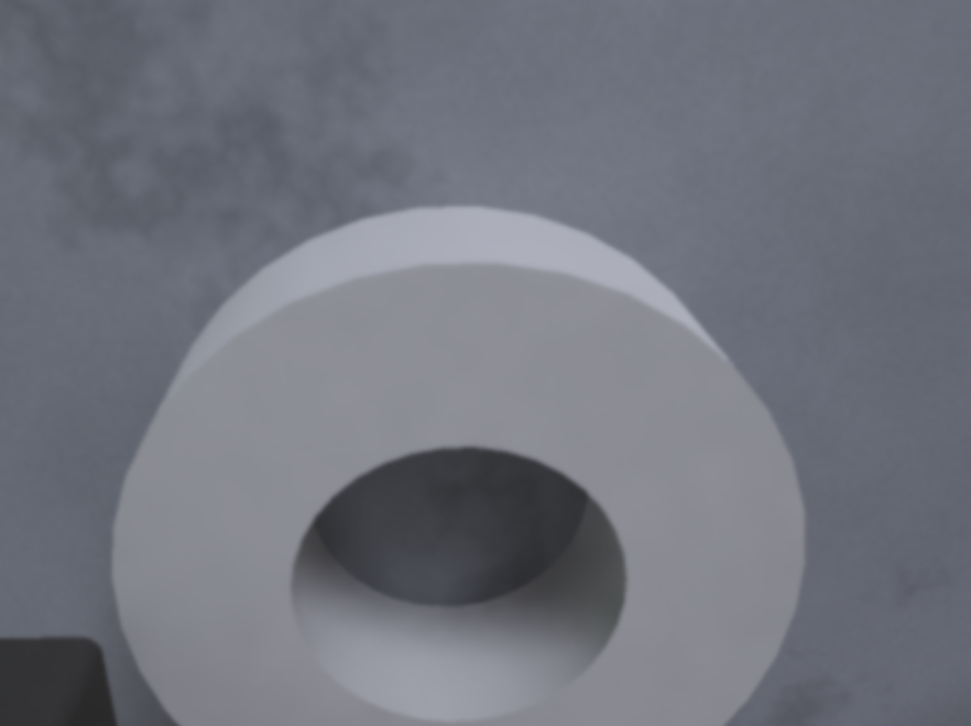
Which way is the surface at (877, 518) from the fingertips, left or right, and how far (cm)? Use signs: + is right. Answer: +3.2
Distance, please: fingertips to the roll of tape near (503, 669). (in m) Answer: 0.016
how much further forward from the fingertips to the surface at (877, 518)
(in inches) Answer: 0.9
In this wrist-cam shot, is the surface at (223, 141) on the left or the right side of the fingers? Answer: left
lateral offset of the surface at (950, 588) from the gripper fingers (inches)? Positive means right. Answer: +1.7
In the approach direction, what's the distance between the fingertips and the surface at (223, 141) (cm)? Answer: 2.2
